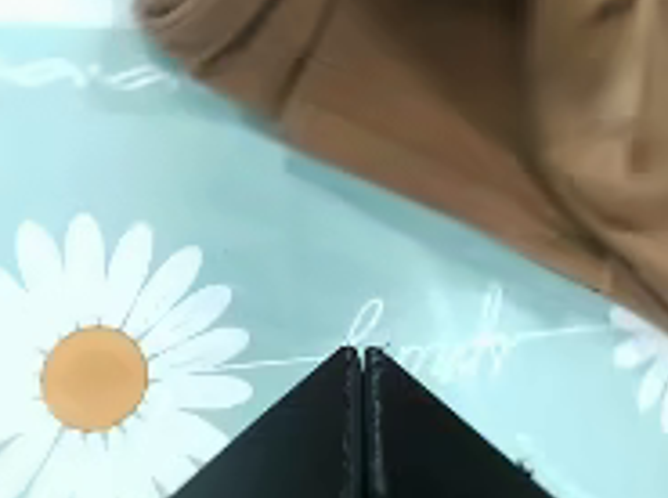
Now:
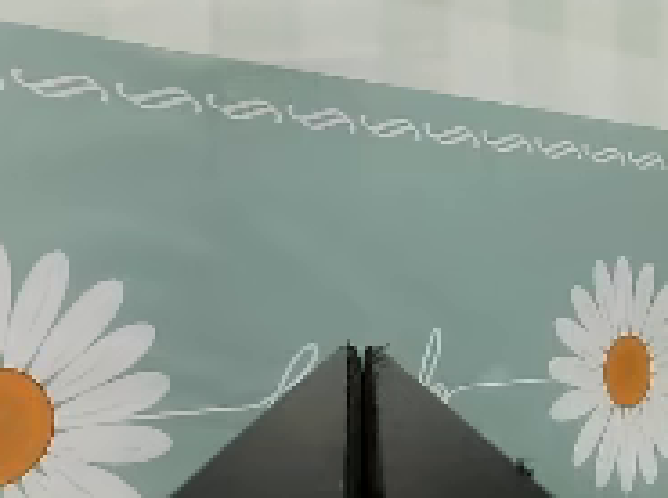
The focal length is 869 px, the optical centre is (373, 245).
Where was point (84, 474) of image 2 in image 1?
[177, 419]
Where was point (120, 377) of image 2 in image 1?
[203, 332]
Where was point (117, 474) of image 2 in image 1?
[205, 419]
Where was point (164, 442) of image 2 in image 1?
[245, 390]
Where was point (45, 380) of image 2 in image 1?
[138, 337]
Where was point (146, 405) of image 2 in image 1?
[228, 357]
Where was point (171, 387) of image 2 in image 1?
[251, 341]
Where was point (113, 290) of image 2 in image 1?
[193, 257]
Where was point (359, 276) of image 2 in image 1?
[418, 235]
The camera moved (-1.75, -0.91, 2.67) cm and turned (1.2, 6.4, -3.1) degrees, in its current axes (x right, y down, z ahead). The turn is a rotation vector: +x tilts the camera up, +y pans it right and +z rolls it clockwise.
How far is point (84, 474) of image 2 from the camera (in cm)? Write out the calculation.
Match in image 1: (177, 419)
Lens distortion: small
Corrected for the turn = (177, 419) rotated by (-1.2, -6.4, 3.1) degrees = (61, 430)
Parallax in y = 430 − 474 = -44 px
Pixels from centre = 430 − 245 = 185 px
Depth = (focal length × move down − pixels from centre × move ahead) / parallax = (869 × (-0.91) − 185 × 2.67) / (-44) = (-790.79 − 493.95) / (-44) = -1284.74 / (-44) = 29.2 cm
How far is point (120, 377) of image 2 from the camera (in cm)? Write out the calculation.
Match in image 1: (203, 332)
Lens distortion: small
Corrected for the turn = (203, 332) rotated by (-1.2, -6.4, 3.1) degrees = (94, 341)
Parallax in y = 341 − 377 = -36 px
Pixels from centre = 341 − 245 = 96 px
Depth = (focal length × move down − pixels from centre × move ahead) / parallax = (869 × (-0.91) − 96 × 2.67) / (-36) = (-790.79 − 256.32) / (-36) = -1047.11 / (-36) = 29.1 cm
